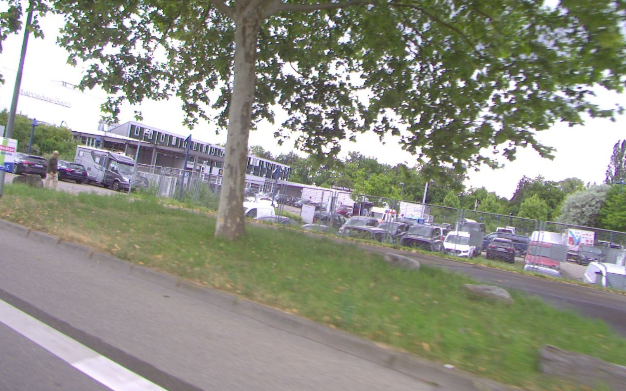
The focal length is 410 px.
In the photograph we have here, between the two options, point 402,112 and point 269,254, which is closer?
point 269,254

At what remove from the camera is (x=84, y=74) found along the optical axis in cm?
1092

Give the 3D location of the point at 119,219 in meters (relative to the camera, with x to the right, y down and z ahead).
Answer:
(-4.63, 0.55, 9.79)

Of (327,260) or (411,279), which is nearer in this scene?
(411,279)

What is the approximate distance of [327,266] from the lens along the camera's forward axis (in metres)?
7.42

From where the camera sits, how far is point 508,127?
8.60m

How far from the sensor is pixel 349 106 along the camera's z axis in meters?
11.8

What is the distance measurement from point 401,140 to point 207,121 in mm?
6069

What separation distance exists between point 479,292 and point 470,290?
15cm

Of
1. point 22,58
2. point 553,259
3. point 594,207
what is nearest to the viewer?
point 22,58

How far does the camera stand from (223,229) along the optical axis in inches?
324

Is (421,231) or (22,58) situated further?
(421,231)

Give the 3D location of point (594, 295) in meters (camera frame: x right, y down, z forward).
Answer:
(6.75, 2.30, 9.70)

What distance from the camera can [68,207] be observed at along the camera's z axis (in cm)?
1087

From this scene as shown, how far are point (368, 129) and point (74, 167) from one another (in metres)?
25.8

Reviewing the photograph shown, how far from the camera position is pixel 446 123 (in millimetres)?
9822

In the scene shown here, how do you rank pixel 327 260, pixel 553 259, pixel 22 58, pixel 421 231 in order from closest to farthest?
pixel 327 260 < pixel 22 58 < pixel 553 259 < pixel 421 231

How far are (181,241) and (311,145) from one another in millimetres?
6387

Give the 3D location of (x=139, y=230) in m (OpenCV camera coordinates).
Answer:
(-3.52, 0.69, 8.30)

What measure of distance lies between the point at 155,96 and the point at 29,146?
2834cm

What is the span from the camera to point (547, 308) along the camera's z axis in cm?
661

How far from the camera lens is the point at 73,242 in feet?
22.6

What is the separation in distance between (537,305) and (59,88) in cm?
6860
